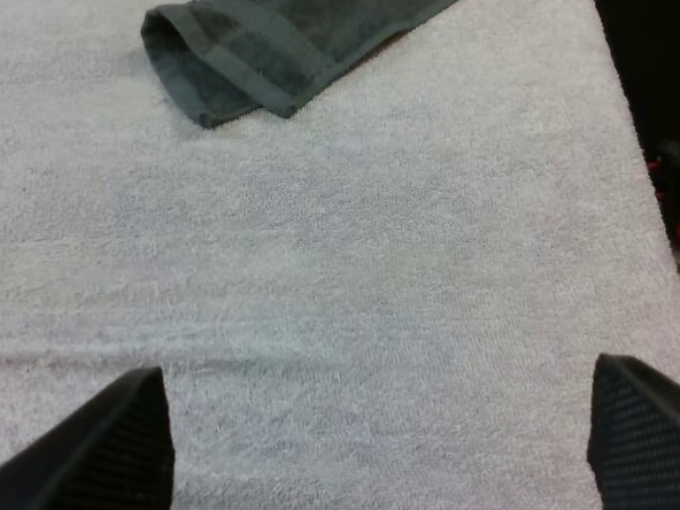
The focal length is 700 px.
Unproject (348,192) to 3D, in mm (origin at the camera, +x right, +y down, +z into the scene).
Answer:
(5, -39, 439)

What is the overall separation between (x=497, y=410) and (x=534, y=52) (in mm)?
290

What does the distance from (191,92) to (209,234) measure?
135mm

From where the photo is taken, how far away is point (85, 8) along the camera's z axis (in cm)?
59.5

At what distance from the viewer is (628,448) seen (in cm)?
9.9

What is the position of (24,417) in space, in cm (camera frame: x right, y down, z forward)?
(-16.0, 8.2, 35.7)

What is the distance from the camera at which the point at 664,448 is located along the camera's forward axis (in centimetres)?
8.9

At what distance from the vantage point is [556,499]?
0.31 metres

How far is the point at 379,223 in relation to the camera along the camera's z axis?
16.55 inches

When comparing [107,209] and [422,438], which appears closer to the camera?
[422,438]

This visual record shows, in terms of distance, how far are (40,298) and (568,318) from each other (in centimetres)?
29.4

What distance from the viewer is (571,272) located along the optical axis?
387mm

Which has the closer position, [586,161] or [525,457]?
[525,457]

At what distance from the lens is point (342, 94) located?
1.641 feet

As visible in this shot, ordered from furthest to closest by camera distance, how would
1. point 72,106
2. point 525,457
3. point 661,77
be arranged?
point 661,77, point 72,106, point 525,457

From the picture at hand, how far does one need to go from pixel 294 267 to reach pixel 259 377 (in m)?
0.07

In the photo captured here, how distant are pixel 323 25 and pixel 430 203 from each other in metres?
0.19

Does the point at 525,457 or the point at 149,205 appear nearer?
the point at 525,457

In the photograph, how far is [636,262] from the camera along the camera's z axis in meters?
0.39

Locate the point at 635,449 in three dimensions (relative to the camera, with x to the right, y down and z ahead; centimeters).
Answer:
(4.1, 2.7, 9.7)

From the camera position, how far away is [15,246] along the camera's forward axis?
17.02 inches

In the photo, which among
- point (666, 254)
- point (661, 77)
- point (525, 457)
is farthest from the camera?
point (661, 77)

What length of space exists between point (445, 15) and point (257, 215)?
241mm
